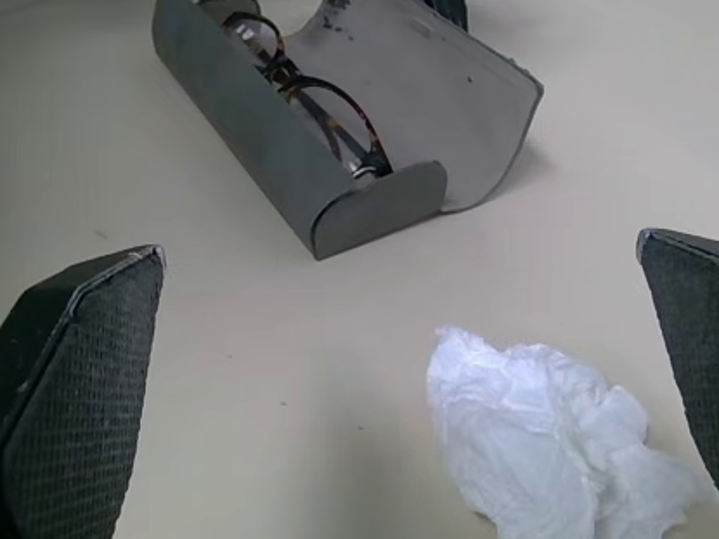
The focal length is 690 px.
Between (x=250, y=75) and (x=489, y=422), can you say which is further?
(x=250, y=75)

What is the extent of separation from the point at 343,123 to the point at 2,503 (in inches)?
9.89

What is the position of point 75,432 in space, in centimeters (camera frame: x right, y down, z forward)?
(-2.9, 1.6, 6.9)

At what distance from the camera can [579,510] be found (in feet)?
0.53

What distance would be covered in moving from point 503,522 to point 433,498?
0.066 ft

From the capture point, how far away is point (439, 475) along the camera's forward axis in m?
0.19

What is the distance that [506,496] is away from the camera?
169 millimetres

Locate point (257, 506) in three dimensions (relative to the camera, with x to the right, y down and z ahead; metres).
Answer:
(-0.026, 0.059, 0.175)

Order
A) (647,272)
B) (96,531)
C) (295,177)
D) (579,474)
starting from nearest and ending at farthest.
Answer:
(96,531) < (647,272) < (579,474) < (295,177)

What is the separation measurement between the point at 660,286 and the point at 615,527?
0.337 ft

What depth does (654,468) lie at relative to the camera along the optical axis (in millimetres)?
186

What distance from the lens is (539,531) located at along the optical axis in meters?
0.16

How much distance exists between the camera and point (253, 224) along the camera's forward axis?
0.25 m

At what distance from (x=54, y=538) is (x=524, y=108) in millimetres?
240

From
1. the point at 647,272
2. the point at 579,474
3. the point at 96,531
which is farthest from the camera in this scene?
the point at 579,474

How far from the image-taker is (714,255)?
84 mm

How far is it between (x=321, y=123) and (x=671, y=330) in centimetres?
21.5

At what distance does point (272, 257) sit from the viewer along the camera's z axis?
0.24 metres

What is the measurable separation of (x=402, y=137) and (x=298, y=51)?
86mm

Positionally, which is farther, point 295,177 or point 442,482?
point 295,177

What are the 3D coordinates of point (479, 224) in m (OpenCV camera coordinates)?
(0.046, -0.018, 0.266)

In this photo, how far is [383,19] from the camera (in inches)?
12.39
